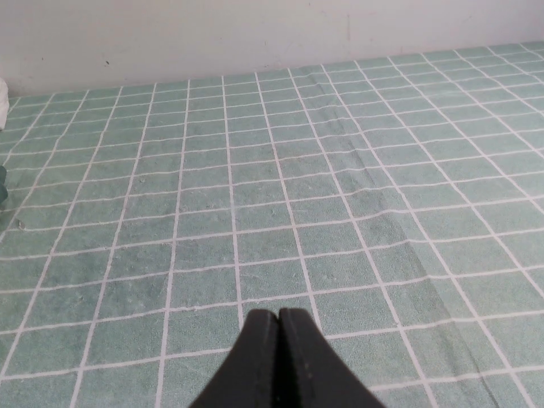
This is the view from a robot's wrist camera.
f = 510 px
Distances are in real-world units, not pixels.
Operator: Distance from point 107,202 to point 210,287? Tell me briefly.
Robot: Close to 163 mm.
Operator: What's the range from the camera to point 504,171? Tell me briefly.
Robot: I'd say 466 mm.
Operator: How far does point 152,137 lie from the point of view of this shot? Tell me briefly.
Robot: About 582 mm.
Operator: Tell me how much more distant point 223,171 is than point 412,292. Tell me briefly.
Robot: That's about 161 mm.
